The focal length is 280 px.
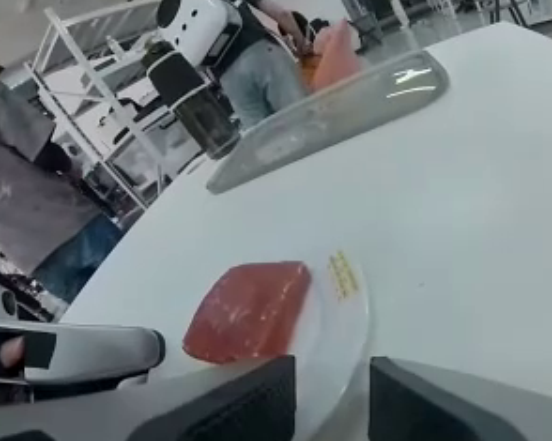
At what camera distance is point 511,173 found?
0.129m

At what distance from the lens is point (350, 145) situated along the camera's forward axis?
27.8 centimetres

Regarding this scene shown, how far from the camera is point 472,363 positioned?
84mm

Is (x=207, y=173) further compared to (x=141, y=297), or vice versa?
(x=207, y=173)

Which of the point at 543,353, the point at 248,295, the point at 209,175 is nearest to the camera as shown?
the point at 543,353

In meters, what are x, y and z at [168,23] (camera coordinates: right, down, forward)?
(-0.514, -0.873, 1.114)

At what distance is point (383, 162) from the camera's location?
0.717ft

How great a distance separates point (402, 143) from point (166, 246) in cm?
32.0

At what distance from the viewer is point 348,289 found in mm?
145

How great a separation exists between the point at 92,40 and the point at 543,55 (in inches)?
111.56

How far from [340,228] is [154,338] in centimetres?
13.7

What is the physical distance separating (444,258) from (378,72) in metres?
0.421

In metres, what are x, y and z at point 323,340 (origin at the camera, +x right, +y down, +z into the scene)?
(0.023, 0.061, 0.135)

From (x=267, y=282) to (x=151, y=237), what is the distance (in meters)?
0.373

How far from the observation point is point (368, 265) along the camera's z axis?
15.0 cm

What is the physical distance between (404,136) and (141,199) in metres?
2.399

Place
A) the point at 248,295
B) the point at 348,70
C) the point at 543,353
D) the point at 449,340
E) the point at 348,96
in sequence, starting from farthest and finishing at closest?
1. the point at 348,70
2. the point at 348,96
3. the point at 248,295
4. the point at 449,340
5. the point at 543,353

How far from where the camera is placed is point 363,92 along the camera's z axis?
37.9cm

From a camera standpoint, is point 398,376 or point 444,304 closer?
point 398,376

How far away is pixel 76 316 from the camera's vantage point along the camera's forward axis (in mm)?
438

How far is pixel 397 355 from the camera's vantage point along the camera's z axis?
0.105 metres

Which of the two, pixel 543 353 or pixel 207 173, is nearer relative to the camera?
pixel 543 353

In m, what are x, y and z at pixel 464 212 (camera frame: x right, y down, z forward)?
(0.103, -0.004, 0.134)
